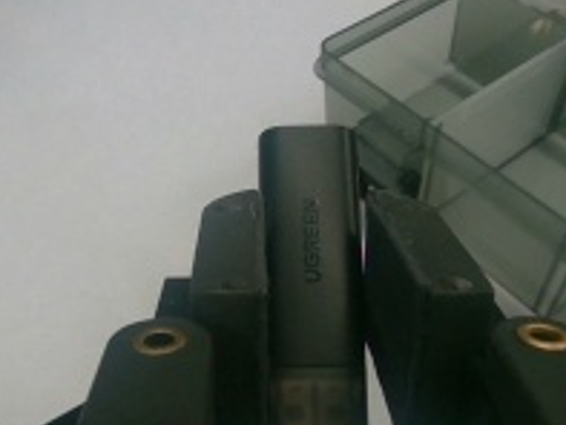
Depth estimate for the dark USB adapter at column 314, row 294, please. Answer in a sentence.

Its depth is about 9.6 cm.

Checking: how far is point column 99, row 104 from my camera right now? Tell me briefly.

About 25.4 cm.

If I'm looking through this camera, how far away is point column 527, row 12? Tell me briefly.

Close to 20.5 cm.

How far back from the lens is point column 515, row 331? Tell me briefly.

Somewhere near 7.2 cm.

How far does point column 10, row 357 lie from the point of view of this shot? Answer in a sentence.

That's 18.2 cm.

